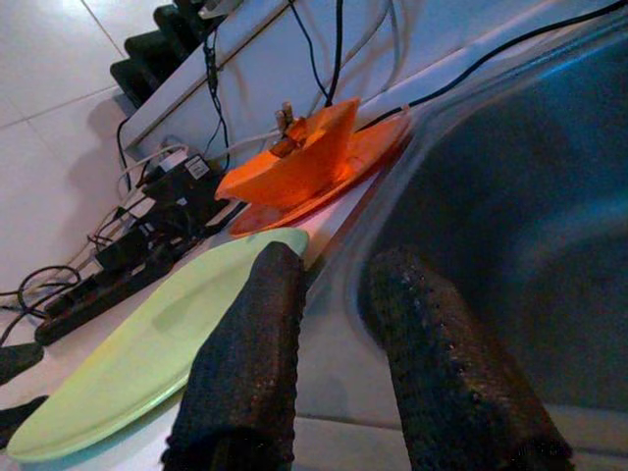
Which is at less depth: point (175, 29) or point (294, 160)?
point (294, 160)
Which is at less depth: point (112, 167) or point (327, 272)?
point (327, 272)
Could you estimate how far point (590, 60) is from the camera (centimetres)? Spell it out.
thirty-three centimetres
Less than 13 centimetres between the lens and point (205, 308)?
no
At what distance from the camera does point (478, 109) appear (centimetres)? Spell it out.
thirty-eight centimetres
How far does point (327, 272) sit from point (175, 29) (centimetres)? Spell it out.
sixty-four centimetres
